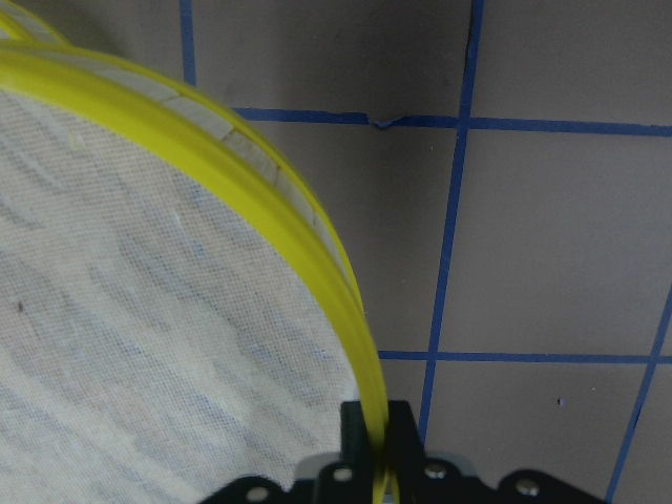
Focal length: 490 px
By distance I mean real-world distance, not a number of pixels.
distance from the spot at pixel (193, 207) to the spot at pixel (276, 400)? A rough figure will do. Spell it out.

seven centimetres

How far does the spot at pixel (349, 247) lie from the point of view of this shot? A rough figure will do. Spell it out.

forty-seven centimetres

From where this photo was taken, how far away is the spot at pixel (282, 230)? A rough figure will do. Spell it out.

ten centimetres

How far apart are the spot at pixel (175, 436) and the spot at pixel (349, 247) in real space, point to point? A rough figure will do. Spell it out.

thirty centimetres

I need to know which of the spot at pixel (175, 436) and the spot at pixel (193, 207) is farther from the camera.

the spot at pixel (175, 436)

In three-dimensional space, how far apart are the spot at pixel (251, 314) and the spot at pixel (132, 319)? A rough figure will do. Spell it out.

five centimetres

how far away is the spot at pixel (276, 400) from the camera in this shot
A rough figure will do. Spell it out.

seventeen centimetres

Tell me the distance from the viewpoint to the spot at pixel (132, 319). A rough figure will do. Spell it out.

seventeen centimetres

